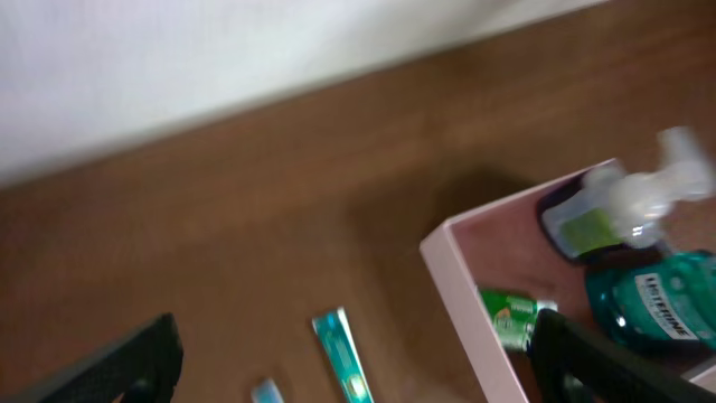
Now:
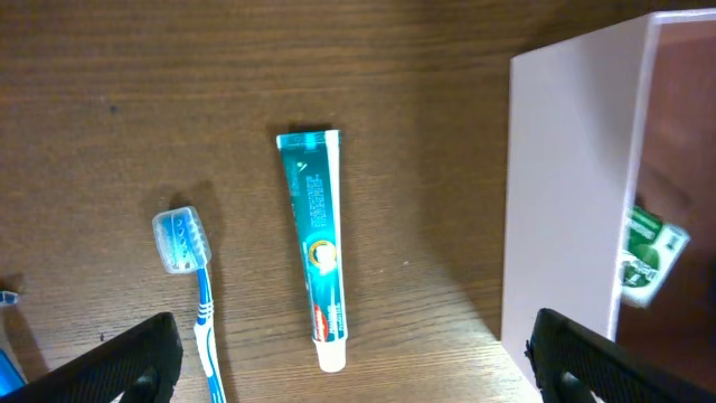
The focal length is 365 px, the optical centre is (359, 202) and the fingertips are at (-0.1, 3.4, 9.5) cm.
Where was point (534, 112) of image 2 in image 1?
[438, 270]
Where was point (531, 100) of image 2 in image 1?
[435, 265]
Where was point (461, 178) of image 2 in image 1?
[420, 316]
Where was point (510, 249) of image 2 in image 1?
[466, 349]
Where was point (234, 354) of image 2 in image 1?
out of view
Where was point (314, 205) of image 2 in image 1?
[343, 357]
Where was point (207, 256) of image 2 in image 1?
out of view
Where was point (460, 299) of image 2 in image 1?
[452, 395]
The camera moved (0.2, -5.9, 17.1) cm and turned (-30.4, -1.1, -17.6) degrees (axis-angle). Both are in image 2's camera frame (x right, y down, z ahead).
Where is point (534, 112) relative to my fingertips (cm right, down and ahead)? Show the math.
Same point in image 1: (438, 270)
Lens distortion: small
Without the rotation = (438, 270) rotated by (30.4, 1.1, 17.6) degrees = (453, 97)
Disparity in x = 453 - 534 = -81 px
Pixels from centre = 453 - 359 = 94 px
Depth = (focal length * move right - pixels from centre * move ahead) / disparity = (365 * 0.2 - 94 * 17.1) / (-81) = (73 - 1607.4) / (-81) = -1534.4 / (-81) = 18.9 cm
Right of the camera = (x - centre x) * depth / focal length = (534 - 359) * 18.9 / 365 = 9.1 cm
Down from the camera = (y - centre y) * depth / focal length = (112 - 202) * 18.9 / 365 = -4.7 cm
From the fingertips = (right, down, depth) - fingertips = (9.1, -4.7, 18.9) - (-0.1, 3.4, 9.5) = (9.2, -8.1, 9.4) cm
If I closed now, would that point be between the fingertips? no
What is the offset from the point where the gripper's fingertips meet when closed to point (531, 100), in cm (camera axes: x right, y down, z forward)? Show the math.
Same point in image 1: (435, 265)
Lens distortion: small
Without the rotation = (435, 265) rotated by (30.4, 1.1, 17.6) degrees = (453, 91)
Disparity in x = 453 - 531 = -78 px
Pixels from centre = 453 - 359 = 94 px
Depth = (focal length * move right - pixels from centre * move ahead) / disparity = (365 * 0.2 - 94 * 17.1) / (-78) = (73 - 1607.4) / (-78) = -1534.4 / (-78) = 19.7 cm
Right of the camera: about 9.4 cm
Down from the camera: about -5.6 cm
From the fingertips = (right, down, depth) - fingertips = (9.4, -5.6, 19.7) - (-0.1, 3.4, 9.5) = (9.5, -9.0, 10.2) cm
If I closed now, would that point be between the fingertips? no
